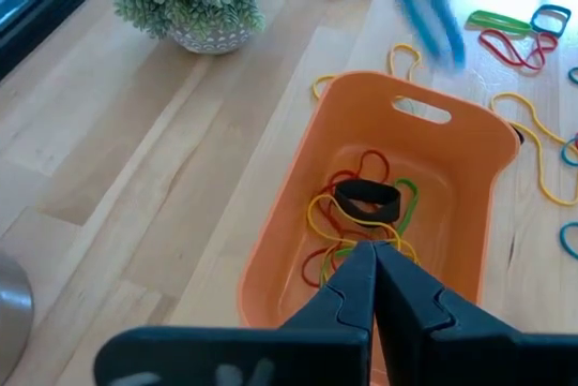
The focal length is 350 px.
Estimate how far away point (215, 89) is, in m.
0.334
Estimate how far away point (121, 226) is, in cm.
26.4
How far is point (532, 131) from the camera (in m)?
0.355
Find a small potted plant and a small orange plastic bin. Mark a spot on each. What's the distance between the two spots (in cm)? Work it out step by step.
Small potted plant: pixel (211, 26), depth ≈ 28.9 cm
Small orange plastic bin: pixel (451, 156), depth ≈ 29.5 cm
Gap in the image plane ≈ 23.0 cm
Depth gap = 29.5 - 28.9 = 0.6 cm
Distance = sqrt(gap in the image plane^2 + depth gap^2) = sqrt(23.0^2 + 0.6^2) = 23.0 cm
